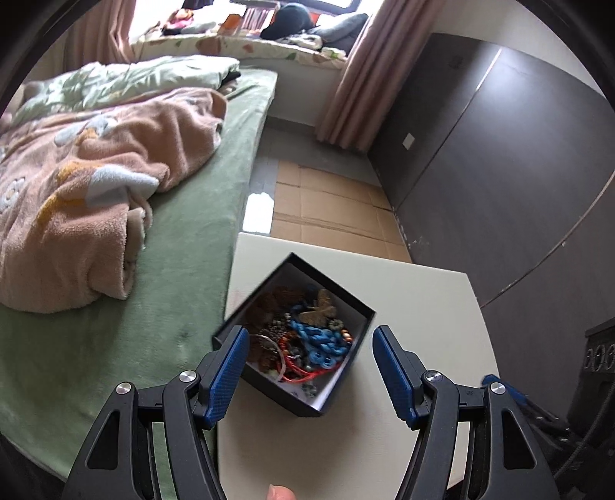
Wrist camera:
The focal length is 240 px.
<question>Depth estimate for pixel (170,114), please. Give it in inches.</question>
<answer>Roughly 11.5 inches.</answer>
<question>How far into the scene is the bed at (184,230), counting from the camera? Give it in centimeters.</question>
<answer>Roughly 27.4 centimeters.</answer>
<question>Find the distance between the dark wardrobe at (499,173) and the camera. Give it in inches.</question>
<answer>Maybe 24.0 inches.</answer>
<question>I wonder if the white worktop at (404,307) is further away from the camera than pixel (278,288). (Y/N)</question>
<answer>Y</answer>
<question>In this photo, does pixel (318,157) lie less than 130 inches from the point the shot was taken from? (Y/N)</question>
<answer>Y</answer>
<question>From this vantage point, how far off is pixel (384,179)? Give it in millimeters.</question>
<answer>The depth is 1418 millimeters.</answer>
